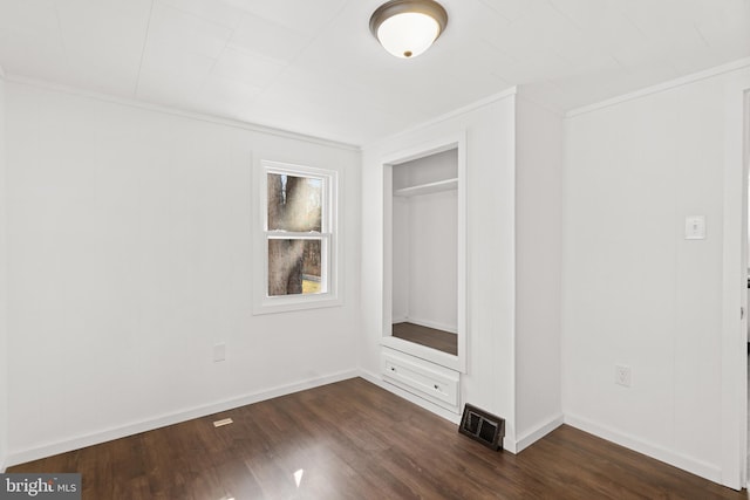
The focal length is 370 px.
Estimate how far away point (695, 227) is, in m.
2.233
